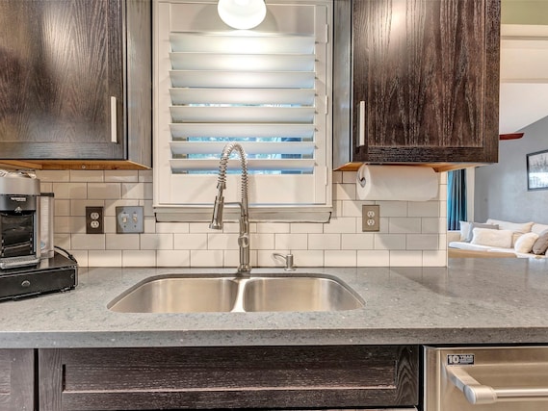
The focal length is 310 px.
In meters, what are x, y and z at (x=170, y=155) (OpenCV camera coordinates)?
(-0.41, -0.20, 1.22)

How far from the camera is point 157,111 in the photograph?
121cm

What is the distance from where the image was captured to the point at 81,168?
1218 millimetres

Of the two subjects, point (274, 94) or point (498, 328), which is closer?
point (498, 328)

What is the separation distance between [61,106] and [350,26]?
95 centimetres

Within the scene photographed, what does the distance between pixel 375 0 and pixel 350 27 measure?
0.34ft

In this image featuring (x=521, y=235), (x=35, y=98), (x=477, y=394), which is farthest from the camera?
(x=521, y=235)

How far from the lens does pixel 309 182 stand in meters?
1.27

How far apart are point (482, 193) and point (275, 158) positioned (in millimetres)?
6853

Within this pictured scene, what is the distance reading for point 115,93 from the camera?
37.0 inches

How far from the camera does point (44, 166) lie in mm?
1200

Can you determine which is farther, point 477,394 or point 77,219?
point 77,219

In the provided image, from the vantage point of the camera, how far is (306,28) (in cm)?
124

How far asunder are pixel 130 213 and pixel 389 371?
3.46 ft

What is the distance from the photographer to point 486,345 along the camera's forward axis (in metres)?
0.73

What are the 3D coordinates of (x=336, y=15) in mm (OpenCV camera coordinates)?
(240, -734, 1215)

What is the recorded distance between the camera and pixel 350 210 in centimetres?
133

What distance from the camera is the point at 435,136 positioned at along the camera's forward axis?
39.6 inches

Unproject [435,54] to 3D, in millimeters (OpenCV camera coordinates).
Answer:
(508, -477, 1004)

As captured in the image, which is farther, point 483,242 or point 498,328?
point 483,242

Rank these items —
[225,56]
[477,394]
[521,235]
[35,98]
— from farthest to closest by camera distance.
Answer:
[521,235] → [225,56] → [35,98] → [477,394]

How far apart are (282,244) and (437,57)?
84 centimetres

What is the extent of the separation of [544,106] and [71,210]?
19.6 feet
